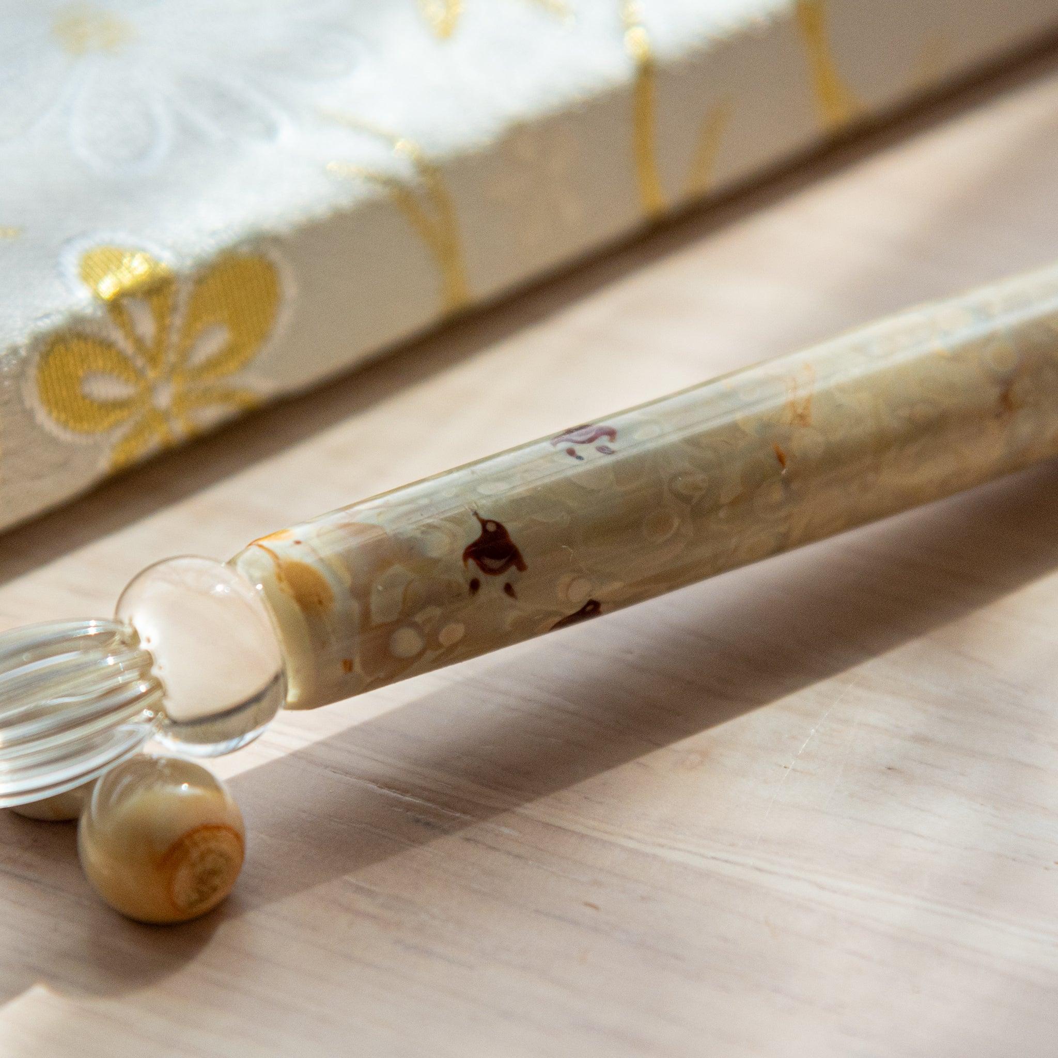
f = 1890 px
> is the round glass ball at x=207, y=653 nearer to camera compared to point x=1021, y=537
yes
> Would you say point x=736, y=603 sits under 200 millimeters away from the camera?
yes
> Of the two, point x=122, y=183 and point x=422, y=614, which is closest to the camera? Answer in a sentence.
Of point x=122, y=183 and point x=422, y=614, the shallower in depth is point x=422, y=614.
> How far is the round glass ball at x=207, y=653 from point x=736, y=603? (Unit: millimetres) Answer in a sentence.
The actual distance between the round glass ball at x=207, y=653 and point x=736, y=603 is close to 39 millimeters.
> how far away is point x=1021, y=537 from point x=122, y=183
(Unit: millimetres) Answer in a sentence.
The direct distance between point x=122, y=183 and point x=1021, y=537 works out to 69 millimeters.
